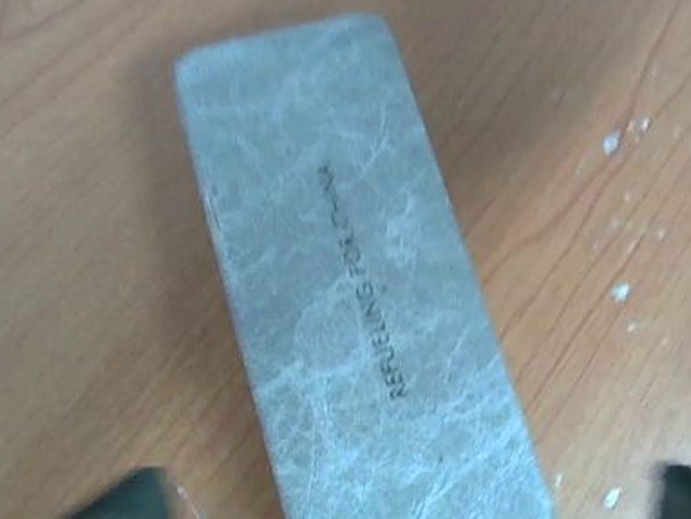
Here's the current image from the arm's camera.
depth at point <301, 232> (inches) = 7.6
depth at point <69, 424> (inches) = 8.2
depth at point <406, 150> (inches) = 7.9
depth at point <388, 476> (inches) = 7.0
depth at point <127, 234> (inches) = 8.8
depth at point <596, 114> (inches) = 10.0
